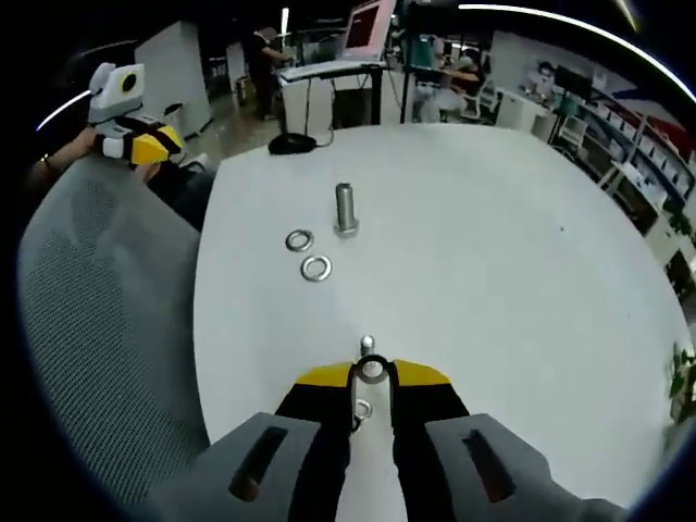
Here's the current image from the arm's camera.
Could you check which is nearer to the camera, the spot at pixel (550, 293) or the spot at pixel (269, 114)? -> The spot at pixel (550, 293), I think.
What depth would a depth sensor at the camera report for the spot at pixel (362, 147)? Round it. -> Looks like 45cm.
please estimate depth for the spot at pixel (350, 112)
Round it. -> About 201cm.
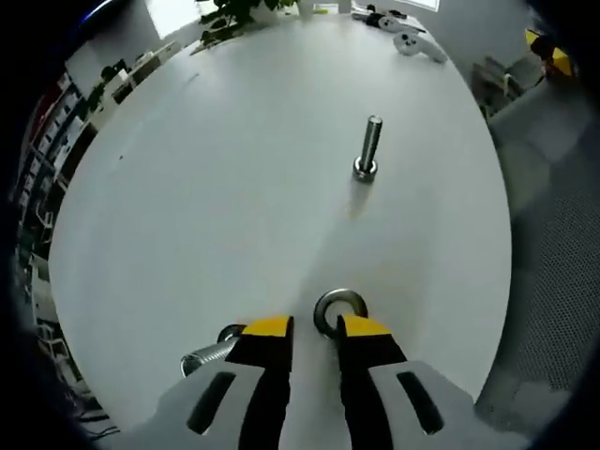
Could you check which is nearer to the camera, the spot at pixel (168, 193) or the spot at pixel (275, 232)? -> The spot at pixel (275, 232), I think.
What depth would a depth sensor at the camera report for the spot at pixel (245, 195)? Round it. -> Looks like 16cm.
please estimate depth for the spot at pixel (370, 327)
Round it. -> About 9cm.
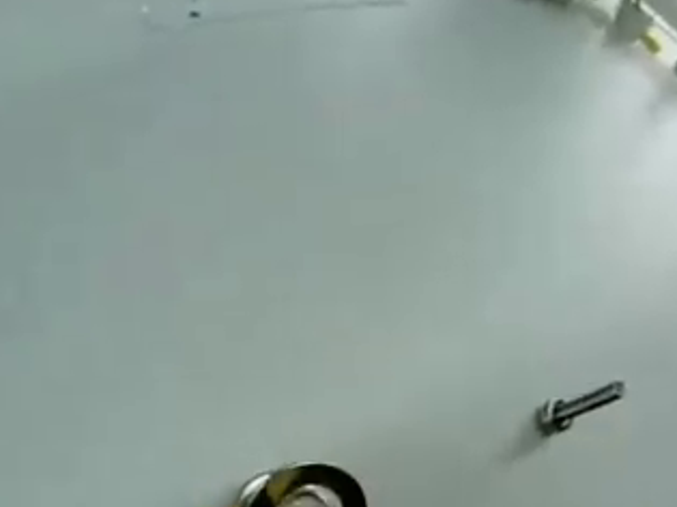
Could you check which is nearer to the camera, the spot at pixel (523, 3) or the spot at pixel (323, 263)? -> The spot at pixel (323, 263), I think.
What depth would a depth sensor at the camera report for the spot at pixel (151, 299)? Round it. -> Looks like 21cm.
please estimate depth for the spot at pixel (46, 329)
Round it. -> About 19cm.
